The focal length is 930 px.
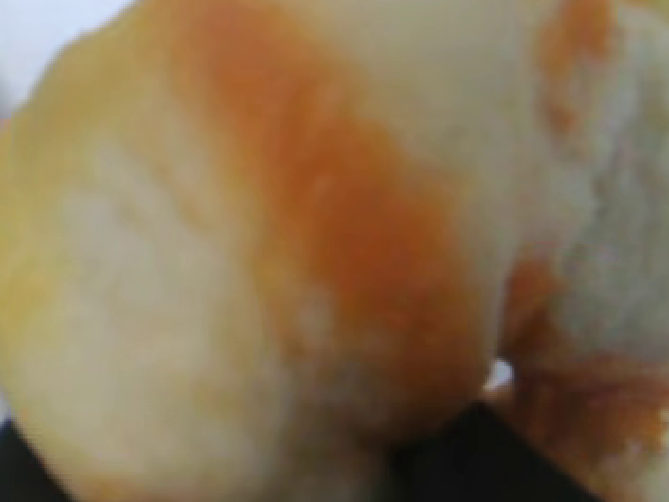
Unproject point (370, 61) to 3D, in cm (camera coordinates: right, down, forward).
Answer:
(0.3, -1.6, 8.0)

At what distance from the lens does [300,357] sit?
77 mm

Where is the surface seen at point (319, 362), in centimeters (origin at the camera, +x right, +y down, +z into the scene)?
(-0.1, 0.9, 7.7)

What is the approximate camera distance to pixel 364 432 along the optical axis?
3.18 inches

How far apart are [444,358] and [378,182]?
0.65 inches

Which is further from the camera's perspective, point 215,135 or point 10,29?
point 10,29

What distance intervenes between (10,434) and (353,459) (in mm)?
31

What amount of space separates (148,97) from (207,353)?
0.88 inches

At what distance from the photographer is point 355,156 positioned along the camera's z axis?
0.078 metres

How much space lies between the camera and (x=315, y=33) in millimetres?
79

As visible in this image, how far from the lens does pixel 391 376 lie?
0.262ft

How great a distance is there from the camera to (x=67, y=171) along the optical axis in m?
0.078

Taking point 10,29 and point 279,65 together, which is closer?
point 279,65

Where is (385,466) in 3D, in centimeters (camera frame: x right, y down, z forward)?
(0.4, 1.9, 8.5)

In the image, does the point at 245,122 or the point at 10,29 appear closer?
the point at 245,122

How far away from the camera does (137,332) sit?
0.075 m

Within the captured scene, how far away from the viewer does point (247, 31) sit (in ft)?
0.261

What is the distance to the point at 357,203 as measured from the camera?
78mm
